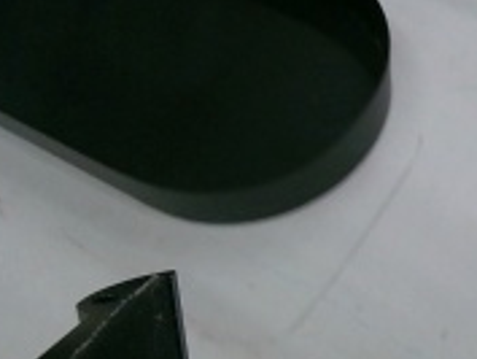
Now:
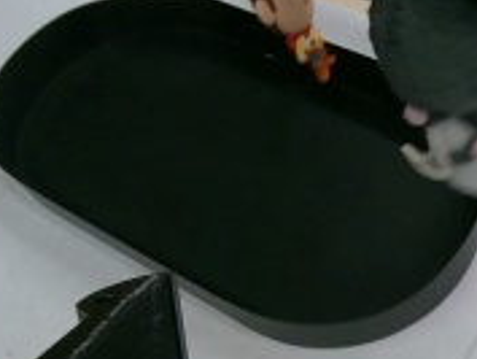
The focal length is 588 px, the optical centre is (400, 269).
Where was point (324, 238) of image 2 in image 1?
[229, 119]
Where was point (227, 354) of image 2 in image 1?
[127, 233]
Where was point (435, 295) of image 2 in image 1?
[335, 169]
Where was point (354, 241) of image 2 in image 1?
[259, 121]
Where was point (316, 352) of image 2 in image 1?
[219, 229]
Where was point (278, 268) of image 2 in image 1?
[182, 149]
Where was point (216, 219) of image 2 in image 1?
[119, 103]
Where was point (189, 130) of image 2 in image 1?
[92, 14]
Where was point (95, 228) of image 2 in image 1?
out of view
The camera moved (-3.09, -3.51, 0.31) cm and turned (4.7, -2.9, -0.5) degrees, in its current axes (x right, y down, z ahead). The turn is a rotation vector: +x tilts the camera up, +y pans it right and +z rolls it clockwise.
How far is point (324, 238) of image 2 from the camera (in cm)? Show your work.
Match in image 1: (229, 119)
Lens distortion: small
Without the rotation = (229, 119) rotated by (-4.7, 2.9, 0.5) degrees = (265, 170)
Parallax in y = 170 - 238 = -68 px
Pixels from centre = 170 - 269 = -99 px
Depth = (focal length * move down - pixels from centre * move ahead) / parallax = (588 * (-3.51) - (-99) * 0.31) / (-68) = (-2063.88 - (-30.69)) / (-68) = -2033.19 / (-68) = 29.9 cm
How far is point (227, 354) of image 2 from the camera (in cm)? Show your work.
Match in image 1: (127, 233)
Lens distortion: small
Without the rotation = (127, 233) rotated by (-4.7, 2.9, 0.5) degrees = (163, 279)
Parallax in y = 279 - 354 = -75 px
Pixels from centre = 279 - 269 = 10 px
Depth = (focal length * move down - pixels from centre * move ahead) / parallax = (588 * (-3.51) - 10 * 0.31) / (-75) = (-2063.88 - 3.1) / (-75) = -2066.98 / (-75) = 27.6 cm
